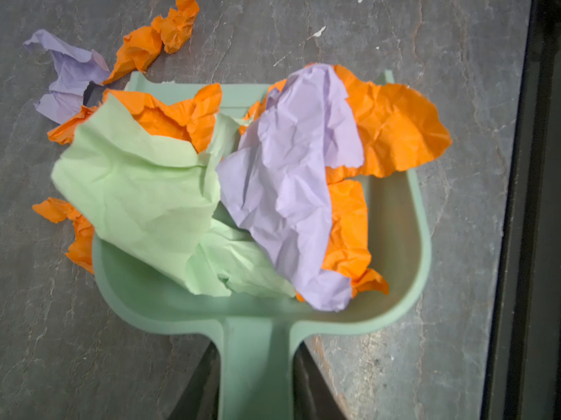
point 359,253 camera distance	4.2 inches
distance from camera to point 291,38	9.7 inches
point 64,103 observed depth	8.1 inches
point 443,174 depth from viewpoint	8.5 inches
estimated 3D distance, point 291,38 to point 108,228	9.7 inches
